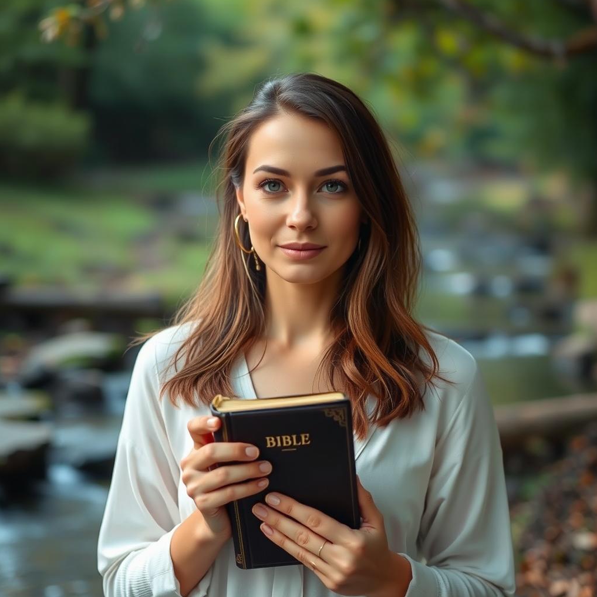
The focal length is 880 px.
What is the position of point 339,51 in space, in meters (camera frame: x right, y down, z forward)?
(0.31, -1.92, 6.81)

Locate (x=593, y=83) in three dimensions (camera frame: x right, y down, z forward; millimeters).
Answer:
(3335, -2431, 9908)

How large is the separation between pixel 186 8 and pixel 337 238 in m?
10.4

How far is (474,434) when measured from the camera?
1502 mm

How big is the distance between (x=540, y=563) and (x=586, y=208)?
33.6 ft

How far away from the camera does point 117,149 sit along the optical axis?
11469mm

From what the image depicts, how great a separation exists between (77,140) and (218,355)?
9952 millimetres

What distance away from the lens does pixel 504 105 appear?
11.0 metres

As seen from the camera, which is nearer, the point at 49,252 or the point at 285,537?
the point at 285,537

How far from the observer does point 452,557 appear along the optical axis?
1516 millimetres

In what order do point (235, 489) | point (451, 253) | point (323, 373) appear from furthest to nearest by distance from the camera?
point (451, 253), point (323, 373), point (235, 489)

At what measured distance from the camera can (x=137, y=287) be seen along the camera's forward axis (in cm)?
1045

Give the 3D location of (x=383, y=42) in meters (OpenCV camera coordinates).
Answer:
(0.56, -1.67, 5.72)

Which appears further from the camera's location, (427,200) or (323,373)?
(427,200)

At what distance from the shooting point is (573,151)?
11.4 metres

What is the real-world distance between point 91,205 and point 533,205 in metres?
6.61

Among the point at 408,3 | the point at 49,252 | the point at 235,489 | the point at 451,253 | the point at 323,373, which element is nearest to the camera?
the point at 235,489

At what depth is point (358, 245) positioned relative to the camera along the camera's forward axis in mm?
1606

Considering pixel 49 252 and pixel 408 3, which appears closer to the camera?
pixel 408 3

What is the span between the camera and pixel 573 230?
12948mm

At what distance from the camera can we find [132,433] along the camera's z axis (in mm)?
1547

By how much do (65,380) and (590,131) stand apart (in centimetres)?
748

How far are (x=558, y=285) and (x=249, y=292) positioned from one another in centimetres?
1003
